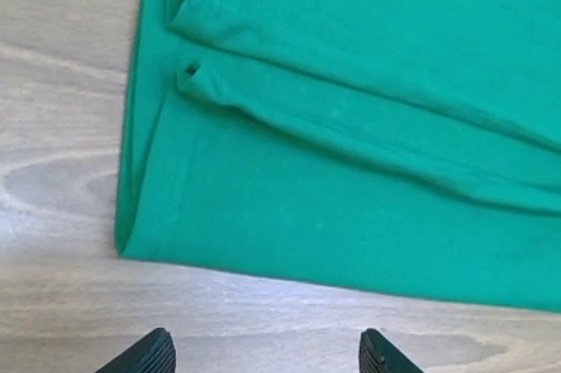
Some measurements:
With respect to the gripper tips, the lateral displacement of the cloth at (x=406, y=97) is seven centimetres right.
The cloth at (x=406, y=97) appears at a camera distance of thirty-two centimetres.
